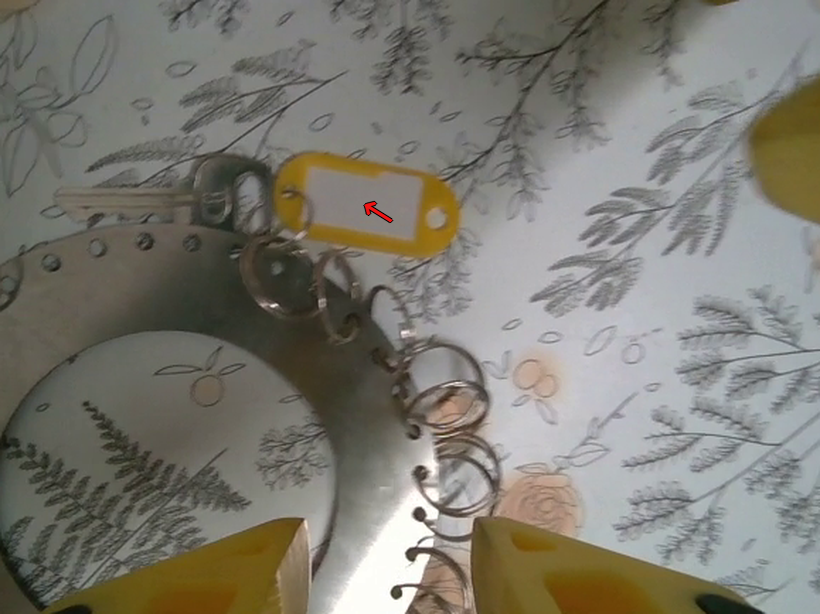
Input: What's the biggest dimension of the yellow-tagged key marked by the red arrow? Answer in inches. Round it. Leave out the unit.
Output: 2
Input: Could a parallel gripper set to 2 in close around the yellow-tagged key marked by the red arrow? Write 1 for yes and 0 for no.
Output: 1
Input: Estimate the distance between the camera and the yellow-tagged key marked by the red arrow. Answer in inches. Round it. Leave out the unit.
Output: 6
